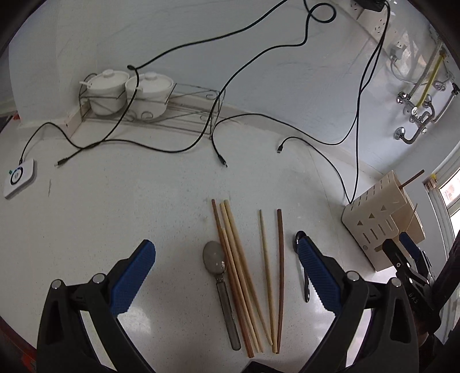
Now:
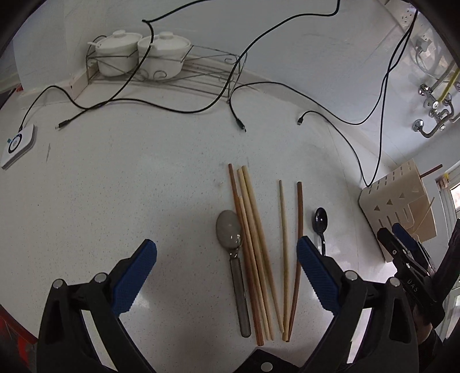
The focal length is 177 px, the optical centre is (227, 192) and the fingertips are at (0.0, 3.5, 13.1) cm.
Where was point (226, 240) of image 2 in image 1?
[212, 266]
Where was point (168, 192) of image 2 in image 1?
[160, 227]
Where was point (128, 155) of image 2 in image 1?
[123, 194]
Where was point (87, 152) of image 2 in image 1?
[85, 190]
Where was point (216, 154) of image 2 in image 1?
[201, 190]
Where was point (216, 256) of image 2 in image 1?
[204, 280]
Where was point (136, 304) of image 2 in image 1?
[137, 323]
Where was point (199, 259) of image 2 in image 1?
[189, 284]
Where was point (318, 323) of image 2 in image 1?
[307, 335]
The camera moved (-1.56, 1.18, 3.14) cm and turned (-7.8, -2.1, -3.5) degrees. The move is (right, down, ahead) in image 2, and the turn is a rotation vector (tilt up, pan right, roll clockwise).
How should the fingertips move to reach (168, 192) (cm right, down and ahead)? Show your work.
In image 1: (160, 227)
Lens distortion: small
With the camera's turn undone = (160, 227) rotated by (7.8, 2.1, 3.5) degrees = (167, 198)
Disparity in y = 198 - 192 = 6 px, too small to triangulate
Depth ≈ 20.8 cm
Right of the camera ≈ -7.2 cm
Down from the camera ≈ 0.0 cm
Offset = (right, down, depth) - fingertips = (-7.2, 0.0, 20.8) - (0.0, 3.5, 13.1) = (-7.2, -3.5, 7.7) cm
If I closed now, would that point be between the fingertips? no
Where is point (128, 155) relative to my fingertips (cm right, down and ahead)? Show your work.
In image 1: (123, 194)
Lens distortion: too large to triangulate
Depth ≈ 20.9 cm
Right of the camera ≈ -13.4 cm
Down from the camera ≈ -5.1 cm
Offset = (right, down, depth) - fingertips = (-13.4, -5.1, 20.9) - (0.0, 3.5, 13.1) = (-13.4, -8.6, 7.8) cm
If I closed now, would that point be between the fingertips? no
